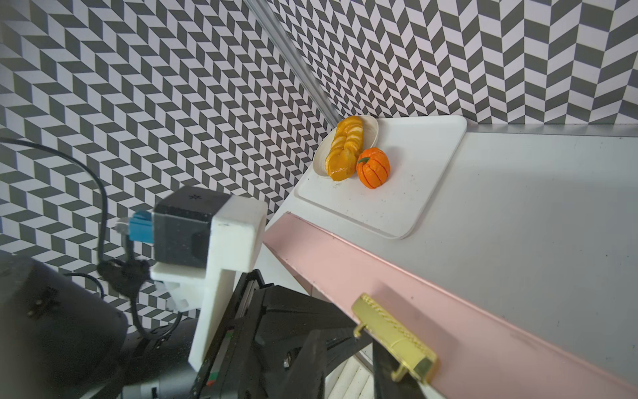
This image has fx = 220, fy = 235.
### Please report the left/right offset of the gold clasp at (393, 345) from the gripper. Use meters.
right by 0.015 m

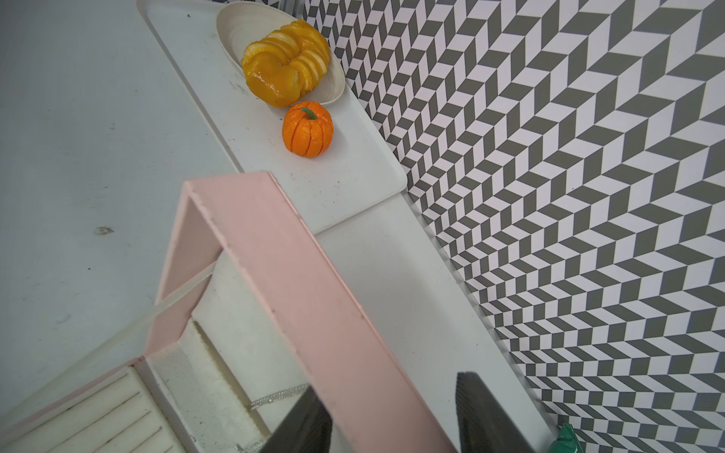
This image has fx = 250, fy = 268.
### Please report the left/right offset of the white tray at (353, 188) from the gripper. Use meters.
left by 0.044 m

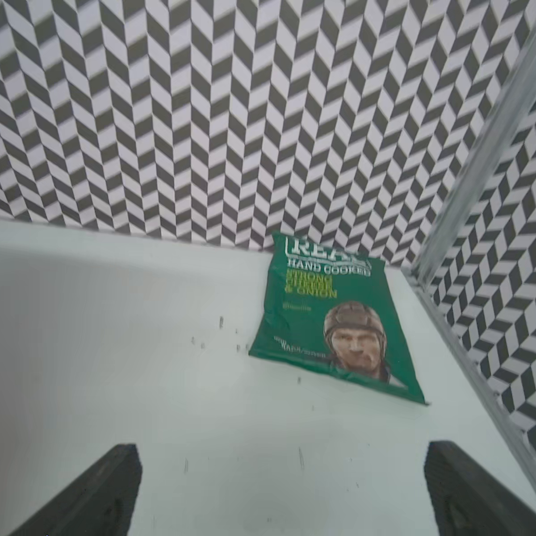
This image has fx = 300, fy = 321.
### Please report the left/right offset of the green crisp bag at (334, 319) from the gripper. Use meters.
right by 0.087 m

